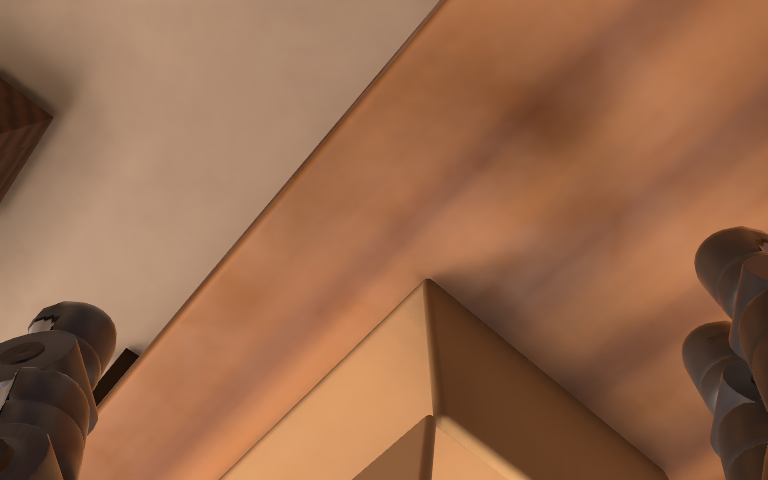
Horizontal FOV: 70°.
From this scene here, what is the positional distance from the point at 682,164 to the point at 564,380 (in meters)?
0.086

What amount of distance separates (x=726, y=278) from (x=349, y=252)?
110 mm

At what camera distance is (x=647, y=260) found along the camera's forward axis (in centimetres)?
18.2

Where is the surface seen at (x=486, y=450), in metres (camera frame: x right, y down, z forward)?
(0.024, 0.048, 0.125)

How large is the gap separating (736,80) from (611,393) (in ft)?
0.373

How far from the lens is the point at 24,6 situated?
886 mm

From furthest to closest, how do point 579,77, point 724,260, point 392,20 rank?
1. point 392,20
2. point 579,77
3. point 724,260

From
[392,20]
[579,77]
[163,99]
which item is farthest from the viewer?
[163,99]

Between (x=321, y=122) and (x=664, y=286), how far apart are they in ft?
2.678

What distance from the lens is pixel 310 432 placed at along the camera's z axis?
0.691ft

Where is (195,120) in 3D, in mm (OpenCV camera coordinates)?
(-328, -208, 949)

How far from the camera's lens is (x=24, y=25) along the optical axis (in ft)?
2.942

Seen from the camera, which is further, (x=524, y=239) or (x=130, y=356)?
(x=130, y=356)

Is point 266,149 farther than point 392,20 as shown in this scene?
Yes

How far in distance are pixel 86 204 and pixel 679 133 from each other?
3.495ft

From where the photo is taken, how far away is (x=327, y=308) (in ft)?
0.629

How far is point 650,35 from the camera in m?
0.155

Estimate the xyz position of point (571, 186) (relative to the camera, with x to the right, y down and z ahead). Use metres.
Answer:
(0.059, -0.017, 0.173)

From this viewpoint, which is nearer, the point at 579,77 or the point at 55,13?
the point at 579,77

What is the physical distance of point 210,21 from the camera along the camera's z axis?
2.910 ft

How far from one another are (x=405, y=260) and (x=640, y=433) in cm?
11.6

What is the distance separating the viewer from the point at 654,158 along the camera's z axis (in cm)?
16.8

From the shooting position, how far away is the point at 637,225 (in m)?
0.177
